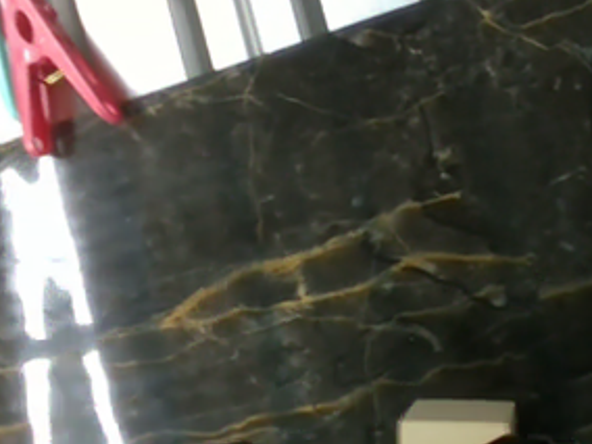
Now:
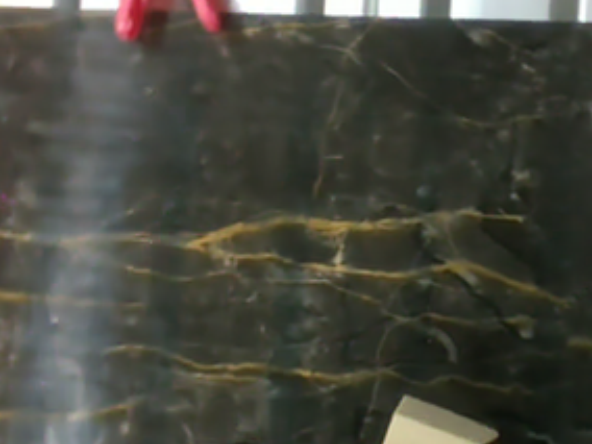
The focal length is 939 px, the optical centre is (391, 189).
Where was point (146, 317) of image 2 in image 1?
[146, 405]
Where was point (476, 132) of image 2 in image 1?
[387, 128]
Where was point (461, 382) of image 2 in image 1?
[453, 368]
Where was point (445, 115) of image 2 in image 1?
[353, 123]
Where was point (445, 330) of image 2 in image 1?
[422, 324]
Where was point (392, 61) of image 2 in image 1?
[289, 90]
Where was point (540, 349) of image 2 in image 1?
[517, 311]
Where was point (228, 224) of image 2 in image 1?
[190, 293]
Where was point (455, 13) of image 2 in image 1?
[332, 25]
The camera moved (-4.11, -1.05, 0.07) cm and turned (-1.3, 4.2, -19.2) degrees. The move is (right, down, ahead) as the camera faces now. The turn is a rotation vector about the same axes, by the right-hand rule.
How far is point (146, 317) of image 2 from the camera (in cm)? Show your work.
Same point in image 1: (146, 405)
Lens distortion: small
Without the rotation = (146, 405) rotated by (1.3, -4.2, 19.2) degrees = (18, 282)
Parallax in x = 18 - 146 = -128 px
Pixels from centre = 18 - 391 = -373 px
Depth = (focal length · move right - pixels from centre · move ahead) / parallax = (939 · (-4.11) - (-373) · 0.07) / (-128) = (-3859.29 - (-26.11)) / (-128) = -3833.18 / (-128) = 29.9 cm
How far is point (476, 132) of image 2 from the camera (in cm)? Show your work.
Same point in image 1: (387, 128)
Lens distortion: small
Without the rotation = (387, 128) rotated by (1.3, -4.2, 19.2) degrees = (343, 97)
Parallax in x = 343 - 476 = -133 px
Pixels from centre = 343 - 391 = -48 px
Depth = (focal length · move right - pixels from centre · move ahead) / parallax = (939 · (-4.11) - (-48) · 0.07) / (-133) = (-3859.29 - (-3.36)) / (-133) = -3855.93 / (-133) = 29.0 cm
